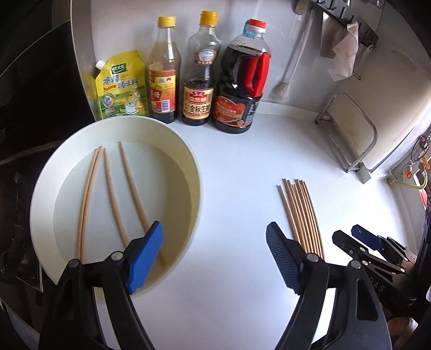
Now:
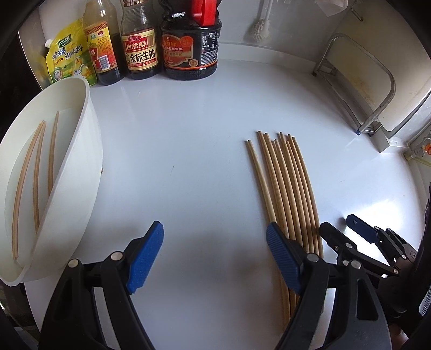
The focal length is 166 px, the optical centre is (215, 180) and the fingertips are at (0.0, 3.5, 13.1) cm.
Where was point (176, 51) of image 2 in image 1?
[230, 112]
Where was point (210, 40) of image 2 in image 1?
[254, 106]
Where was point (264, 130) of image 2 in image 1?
[287, 178]
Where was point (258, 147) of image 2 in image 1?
[284, 189]
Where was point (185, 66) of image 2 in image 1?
[234, 124]
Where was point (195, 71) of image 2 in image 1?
[239, 128]
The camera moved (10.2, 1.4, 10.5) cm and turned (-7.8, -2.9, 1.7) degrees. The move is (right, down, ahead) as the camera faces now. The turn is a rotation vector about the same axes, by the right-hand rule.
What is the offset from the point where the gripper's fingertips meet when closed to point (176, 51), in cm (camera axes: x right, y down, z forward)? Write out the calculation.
Same point in image 1: (230, 112)
Lens distortion: too large to triangulate
Estimated depth ≈ 19.0 cm
Right of the camera ≈ -5.9 cm
Down from the camera ≈ -19.8 cm
Offset = (right, down, depth) - fingertips = (-5.9, -19.8, 19.0) - (0.0, 3.5, 13.1) = (-5.9, -23.3, 5.9) cm
Between the fingers? no
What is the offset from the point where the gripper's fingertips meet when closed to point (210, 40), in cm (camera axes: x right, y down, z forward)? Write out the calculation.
Same point in image 1: (254, 106)
Lens distortion: too large to triangulate
Estimated depth ≈ 18.3 cm
Right of the camera ≈ -0.7 cm
Down from the camera ≈ -21.3 cm
Offset = (right, down, depth) - fingertips = (-0.7, -21.3, 18.3) - (0.0, 3.5, 13.1) = (-0.7, -24.8, 5.2) cm
Between the fingers? no
